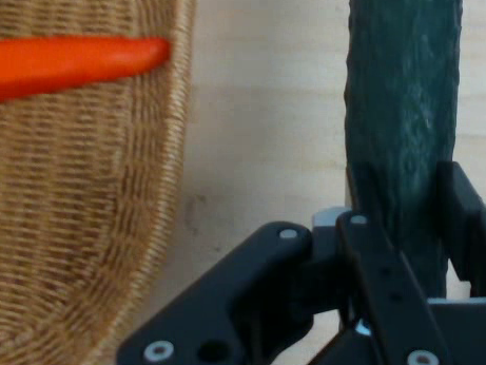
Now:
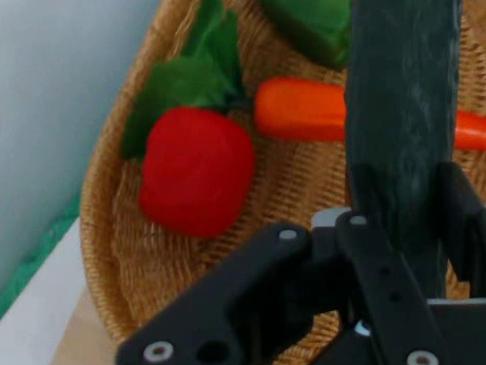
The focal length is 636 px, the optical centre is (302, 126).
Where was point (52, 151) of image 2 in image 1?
out of view
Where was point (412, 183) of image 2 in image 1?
moved
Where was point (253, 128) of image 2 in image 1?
out of view
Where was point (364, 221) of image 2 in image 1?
on the gripper
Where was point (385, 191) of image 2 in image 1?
moved
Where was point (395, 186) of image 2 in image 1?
moved
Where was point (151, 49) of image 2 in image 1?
out of view
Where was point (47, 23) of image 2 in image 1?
out of view
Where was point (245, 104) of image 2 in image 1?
out of view
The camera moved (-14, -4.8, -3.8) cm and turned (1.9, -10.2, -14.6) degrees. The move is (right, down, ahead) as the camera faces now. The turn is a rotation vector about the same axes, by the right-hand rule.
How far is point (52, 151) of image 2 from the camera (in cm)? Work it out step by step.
Same point in image 1: out of view, so can't triangulate
Estimated depth ≈ 64.1 cm
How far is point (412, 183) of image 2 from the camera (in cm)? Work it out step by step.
Same point in image 1: it moved, so can't triangulate
Estimated depth ≈ 18.0 cm
